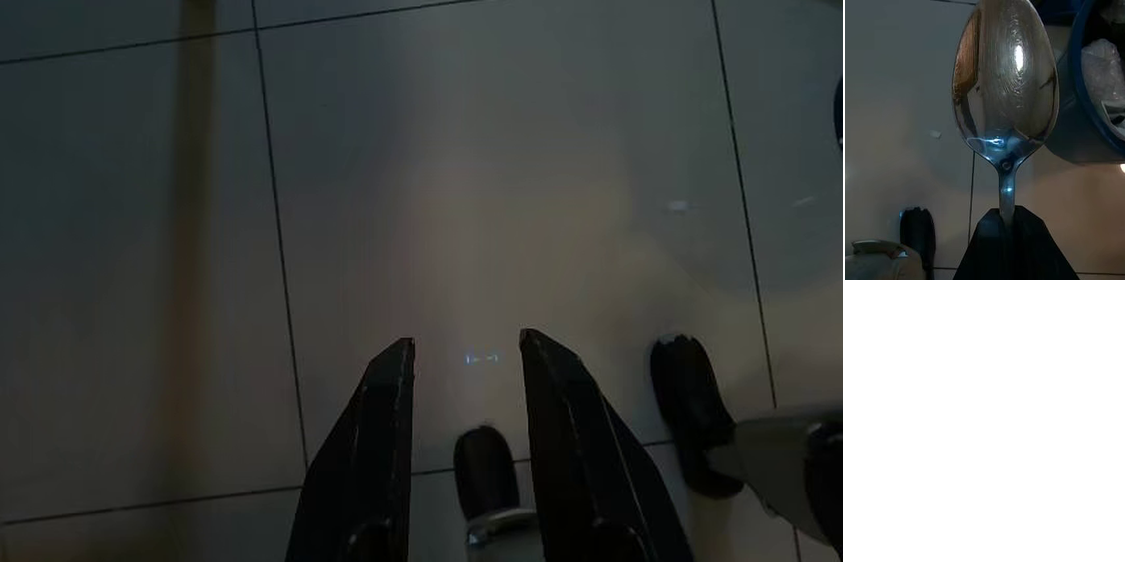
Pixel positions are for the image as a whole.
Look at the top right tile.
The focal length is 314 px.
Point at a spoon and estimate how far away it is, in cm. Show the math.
Position in the image: (1006, 76)
Edges: (953, 112), (1058, 112)
Span in the image = 1058 - 953 = 105 px
Physical span: about 4.1 cm
Distance = focal length * physical span / span in the image = 314 * 4.1 / 105 = 12.3 cm
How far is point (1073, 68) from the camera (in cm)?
36.6
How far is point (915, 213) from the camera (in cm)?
60.9
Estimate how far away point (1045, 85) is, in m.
0.119
